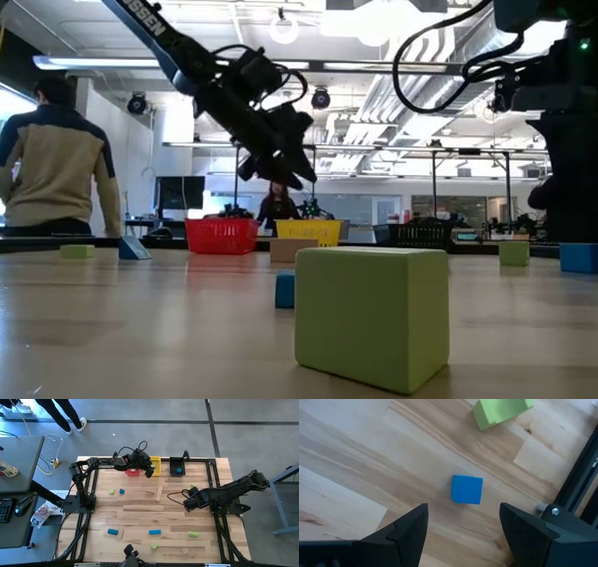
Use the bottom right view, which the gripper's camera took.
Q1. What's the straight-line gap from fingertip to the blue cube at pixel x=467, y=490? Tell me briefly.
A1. The fingertips are 6.2 cm from the blue cube at pixel x=467, y=490.

